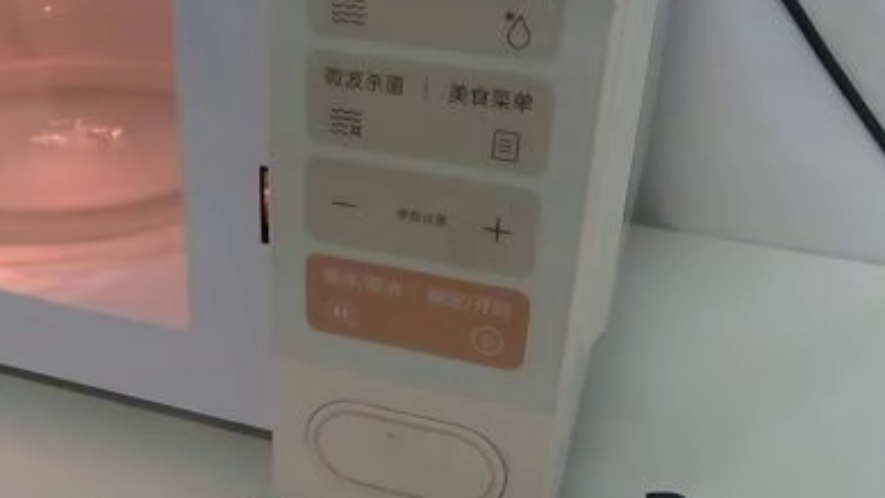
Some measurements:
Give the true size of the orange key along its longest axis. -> From one end to the other, the orange key is roughly 59 millimeters.
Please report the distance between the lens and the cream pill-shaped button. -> The distance between the lens and the cream pill-shaped button is 252 millimeters.
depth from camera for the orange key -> The distance from the camera to the orange key is 231 millimeters.
